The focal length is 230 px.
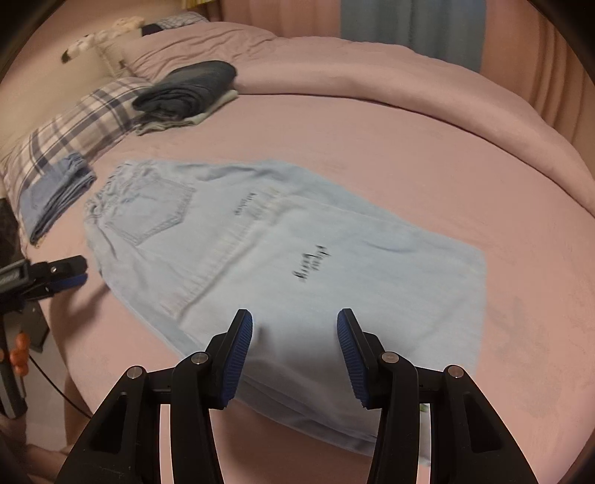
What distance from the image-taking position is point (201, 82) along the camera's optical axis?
1.257ft

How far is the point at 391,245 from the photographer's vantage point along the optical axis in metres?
0.178

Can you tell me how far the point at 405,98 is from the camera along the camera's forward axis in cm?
36.2

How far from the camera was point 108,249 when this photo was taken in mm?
207

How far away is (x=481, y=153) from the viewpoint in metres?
0.291

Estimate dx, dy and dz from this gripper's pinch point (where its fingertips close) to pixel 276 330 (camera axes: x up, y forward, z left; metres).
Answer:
(-0.015, 0.016, 0.016)

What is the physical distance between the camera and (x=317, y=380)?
0.404 ft

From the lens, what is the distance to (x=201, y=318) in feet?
0.508

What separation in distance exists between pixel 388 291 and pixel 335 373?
0.069 meters

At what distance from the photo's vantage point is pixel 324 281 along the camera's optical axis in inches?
6.46

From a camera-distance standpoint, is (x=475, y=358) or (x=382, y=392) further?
(x=475, y=358)

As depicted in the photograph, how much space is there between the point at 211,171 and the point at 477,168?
0.391m

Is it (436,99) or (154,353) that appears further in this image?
(436,99)

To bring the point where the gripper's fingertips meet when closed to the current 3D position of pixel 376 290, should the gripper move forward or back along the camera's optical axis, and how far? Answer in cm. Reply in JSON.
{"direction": "forward", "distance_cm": 2.8}

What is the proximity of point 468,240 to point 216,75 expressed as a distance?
60.3cm

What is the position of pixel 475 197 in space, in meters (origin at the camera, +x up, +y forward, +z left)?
(0.070, 0.224, -0.226)

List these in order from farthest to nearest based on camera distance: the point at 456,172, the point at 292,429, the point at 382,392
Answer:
the point at 456,172 → the point at 292,429 → the point at 382,392

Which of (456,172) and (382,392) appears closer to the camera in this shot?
(382,392)

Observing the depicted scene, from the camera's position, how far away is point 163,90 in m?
0.359

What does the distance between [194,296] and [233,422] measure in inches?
3.92

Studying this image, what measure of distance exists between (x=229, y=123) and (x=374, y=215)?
0.353 metres

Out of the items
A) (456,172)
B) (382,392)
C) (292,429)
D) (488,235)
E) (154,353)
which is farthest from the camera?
(456,172)

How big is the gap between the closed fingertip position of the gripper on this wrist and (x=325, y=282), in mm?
42

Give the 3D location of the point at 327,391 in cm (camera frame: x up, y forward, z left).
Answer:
(-8.3, 11.8, -1.7)

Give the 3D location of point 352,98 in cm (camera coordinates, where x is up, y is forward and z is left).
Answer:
(34.7, 42.7, -12.1)

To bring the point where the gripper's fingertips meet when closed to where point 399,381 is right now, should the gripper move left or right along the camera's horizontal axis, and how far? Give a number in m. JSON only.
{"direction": "right", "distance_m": 0.032}

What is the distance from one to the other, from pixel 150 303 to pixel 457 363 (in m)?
0.247
